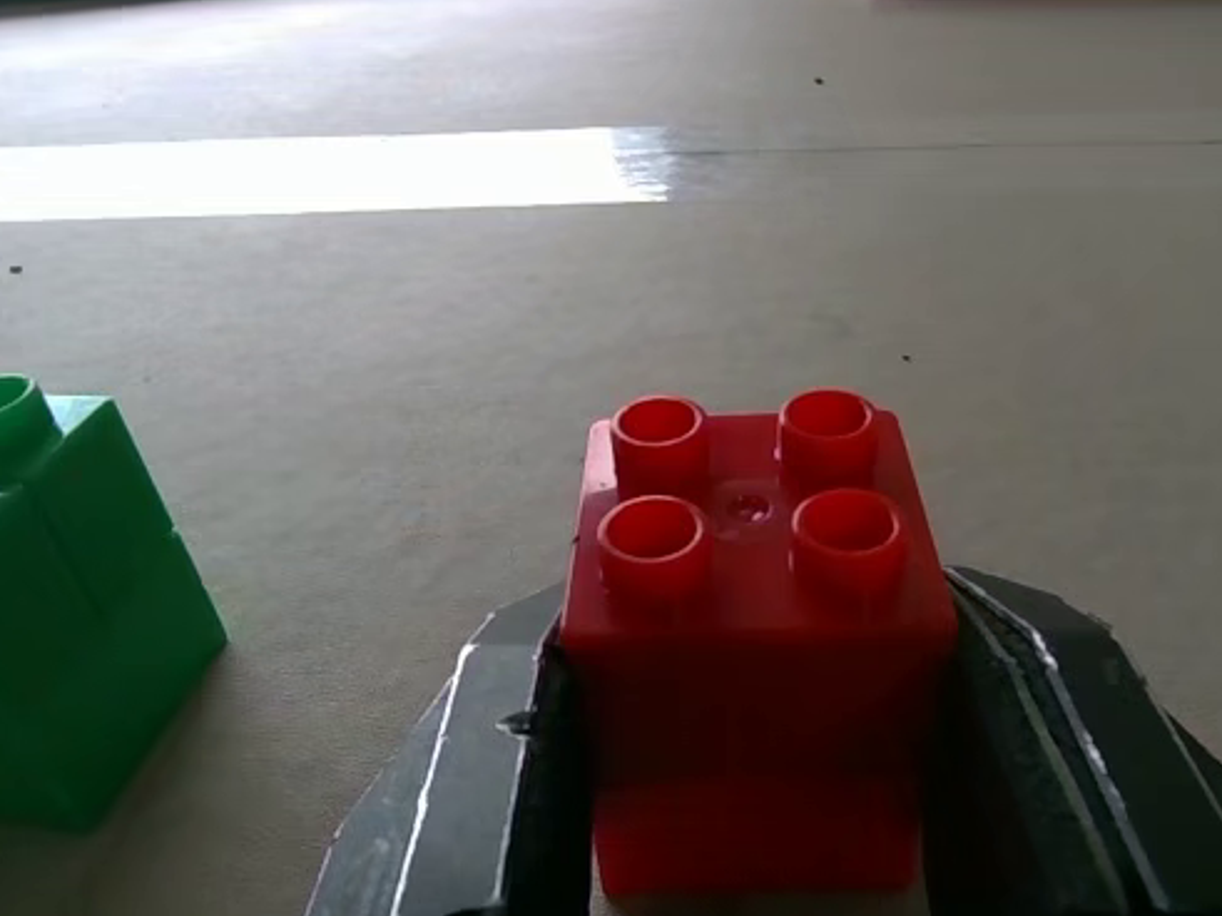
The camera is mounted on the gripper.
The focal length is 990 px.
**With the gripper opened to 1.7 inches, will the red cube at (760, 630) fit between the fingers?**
yep

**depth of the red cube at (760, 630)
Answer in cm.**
7.4 centimeters

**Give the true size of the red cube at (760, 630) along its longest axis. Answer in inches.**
1.8 inches

